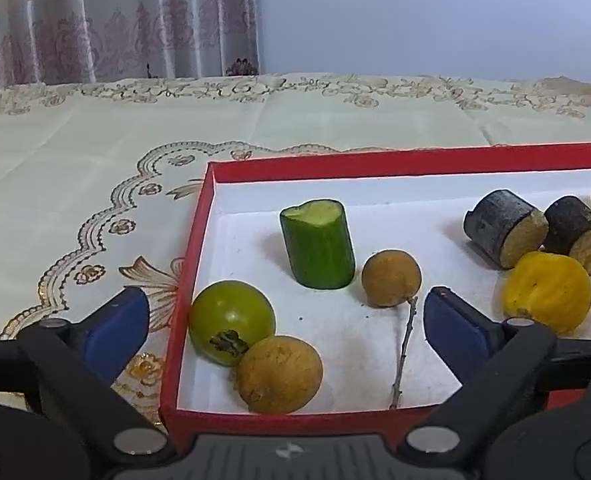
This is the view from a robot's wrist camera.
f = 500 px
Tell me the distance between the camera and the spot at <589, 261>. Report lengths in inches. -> 9.3 in, roughly.
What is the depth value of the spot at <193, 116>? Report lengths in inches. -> About 18.8 in.
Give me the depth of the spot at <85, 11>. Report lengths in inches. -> 32.7 in or so.
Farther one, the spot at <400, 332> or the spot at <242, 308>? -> Looks like the spot at <400, 332>.
